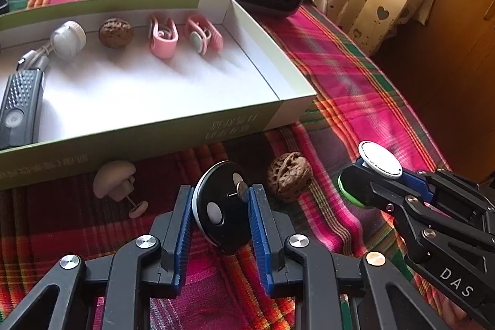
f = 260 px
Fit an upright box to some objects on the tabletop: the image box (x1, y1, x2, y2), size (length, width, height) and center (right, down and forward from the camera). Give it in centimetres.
1. white mushroom-shaped knob: [93, 161, 148, 218], [2.9, 2.1, 2.2], [-6.3, 1.4, 12.1] cm

